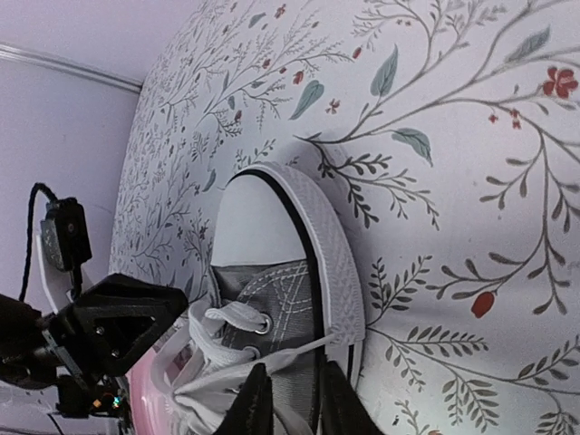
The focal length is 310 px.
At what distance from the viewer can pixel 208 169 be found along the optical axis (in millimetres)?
288

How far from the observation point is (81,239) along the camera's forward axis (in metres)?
0.208

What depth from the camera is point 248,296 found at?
0.131 metres

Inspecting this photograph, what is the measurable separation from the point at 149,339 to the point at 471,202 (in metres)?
0.219

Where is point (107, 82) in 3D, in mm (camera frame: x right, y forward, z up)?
(-517, 708, 373)

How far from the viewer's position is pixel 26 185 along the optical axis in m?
0.574

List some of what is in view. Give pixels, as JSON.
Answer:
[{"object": "lace strand", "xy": [309, 347]}]

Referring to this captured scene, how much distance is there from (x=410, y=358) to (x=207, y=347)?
3.52 inches

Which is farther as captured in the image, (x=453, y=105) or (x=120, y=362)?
(x=120, y=362)

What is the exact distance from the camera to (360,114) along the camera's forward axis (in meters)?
0.159

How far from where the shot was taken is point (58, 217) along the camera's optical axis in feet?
0.601

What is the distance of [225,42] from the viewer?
0.329m

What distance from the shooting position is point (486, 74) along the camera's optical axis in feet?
0.352

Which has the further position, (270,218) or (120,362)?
(120,362)

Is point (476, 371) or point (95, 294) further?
point (95, 294)

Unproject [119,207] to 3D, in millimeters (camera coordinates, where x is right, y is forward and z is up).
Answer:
(-401, 645, 20)

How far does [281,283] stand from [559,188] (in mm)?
116

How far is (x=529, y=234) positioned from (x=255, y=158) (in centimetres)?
18.8
